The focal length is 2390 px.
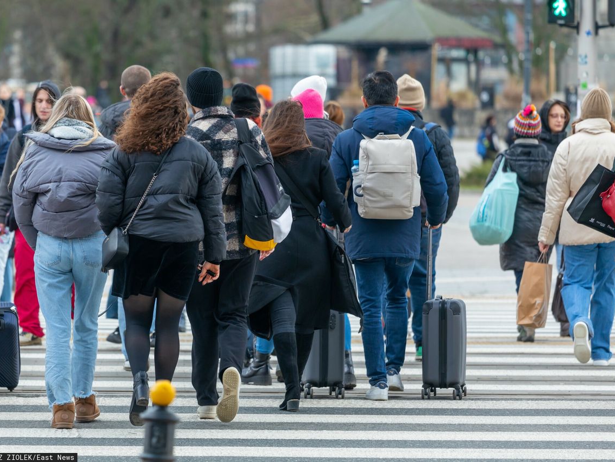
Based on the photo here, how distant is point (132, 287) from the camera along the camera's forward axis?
12200 mm

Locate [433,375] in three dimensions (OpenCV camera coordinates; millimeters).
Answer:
(762, 873, 14479)

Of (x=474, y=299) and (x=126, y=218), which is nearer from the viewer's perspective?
(x=126, y=218)

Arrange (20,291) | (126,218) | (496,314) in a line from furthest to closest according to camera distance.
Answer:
(496,314) > (20,291) > (126,218)

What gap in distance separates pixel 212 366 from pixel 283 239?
916mm

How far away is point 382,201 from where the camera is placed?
14298mm

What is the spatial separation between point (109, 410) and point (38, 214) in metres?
1.69

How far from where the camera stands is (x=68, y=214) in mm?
12551

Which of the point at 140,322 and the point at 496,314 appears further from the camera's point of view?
the point at 496,314

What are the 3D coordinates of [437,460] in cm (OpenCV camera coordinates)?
(64, 112, 1174)

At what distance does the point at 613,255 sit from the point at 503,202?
6.57 feet

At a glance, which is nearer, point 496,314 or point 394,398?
point 394,398

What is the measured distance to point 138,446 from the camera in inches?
477

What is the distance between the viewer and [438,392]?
602 inches

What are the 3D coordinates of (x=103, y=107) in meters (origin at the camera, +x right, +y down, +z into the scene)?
(-5.93, -3.58, 69.42)

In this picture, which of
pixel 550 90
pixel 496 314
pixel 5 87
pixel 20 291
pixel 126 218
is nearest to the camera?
pixel 126 218

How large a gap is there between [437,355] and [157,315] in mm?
2426

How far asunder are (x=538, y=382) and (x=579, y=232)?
1.34 metres

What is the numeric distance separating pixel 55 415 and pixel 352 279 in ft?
7.87

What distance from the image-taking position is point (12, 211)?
16.3 metres

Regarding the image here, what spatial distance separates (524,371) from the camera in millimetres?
16802

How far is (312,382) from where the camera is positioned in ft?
48.5

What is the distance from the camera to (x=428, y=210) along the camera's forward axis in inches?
597
